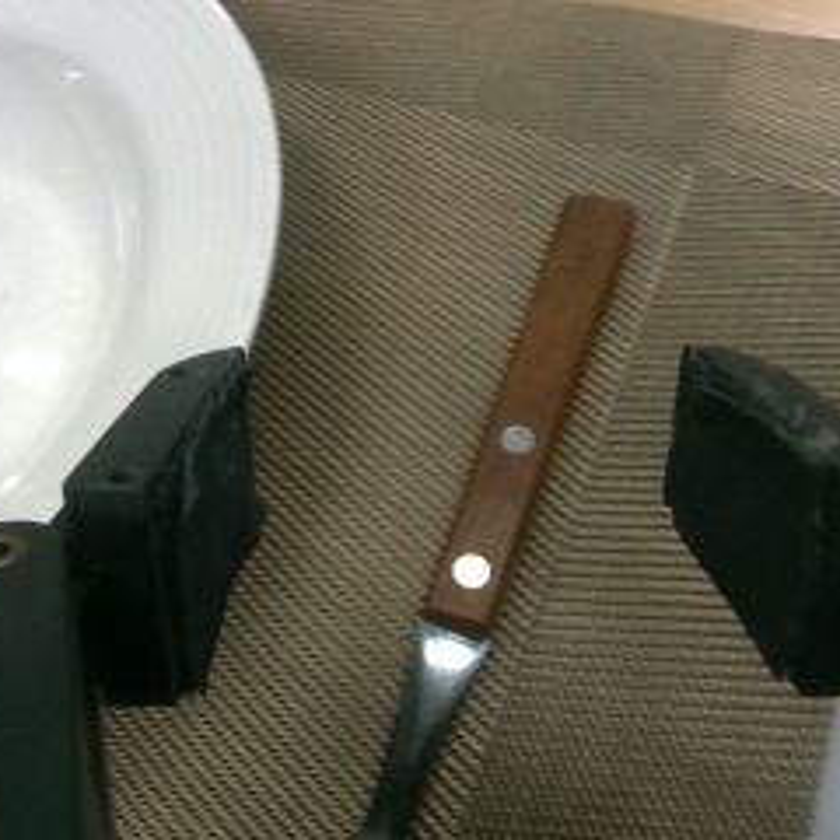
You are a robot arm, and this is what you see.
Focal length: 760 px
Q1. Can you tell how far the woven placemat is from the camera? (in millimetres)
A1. 198 millimetres

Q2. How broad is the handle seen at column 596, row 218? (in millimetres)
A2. 13 millimetres

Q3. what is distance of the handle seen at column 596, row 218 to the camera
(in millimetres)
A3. 166 millimetres

